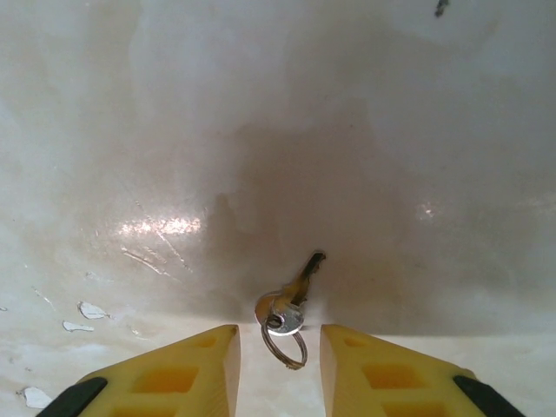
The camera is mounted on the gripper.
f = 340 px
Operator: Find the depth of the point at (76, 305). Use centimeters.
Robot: It's about 10.3cm away.
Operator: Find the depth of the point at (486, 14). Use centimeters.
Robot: It's about 6.1cm away.
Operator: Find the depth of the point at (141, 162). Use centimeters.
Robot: It's about 8.0cm away.
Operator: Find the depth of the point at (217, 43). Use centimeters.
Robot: It's about 6.7cm away.
